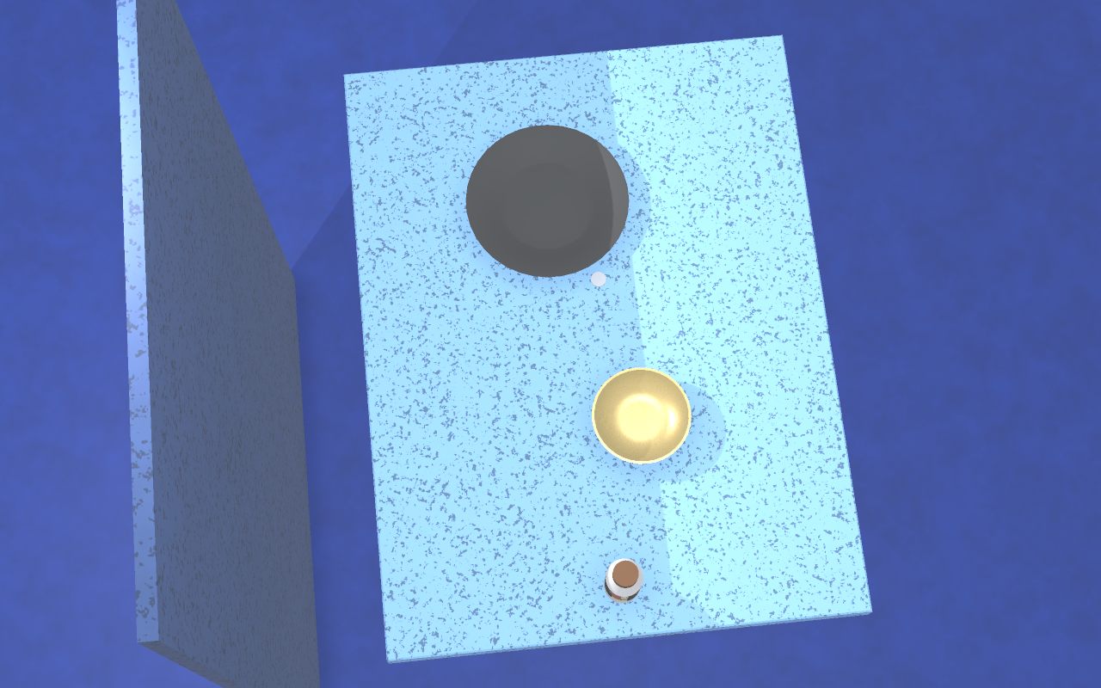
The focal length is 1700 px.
What is the depth value of the spot at pixel [516, 247]?
=> 2.15 m
Can you measure the spot at pixel [516, 247] to the spot at pixel [561, 248]?
=> 0.06 m
Give an estimate of the distance between the bowl at [641, 415] and the spot at pixel [511, 175].
=> 0.36 m
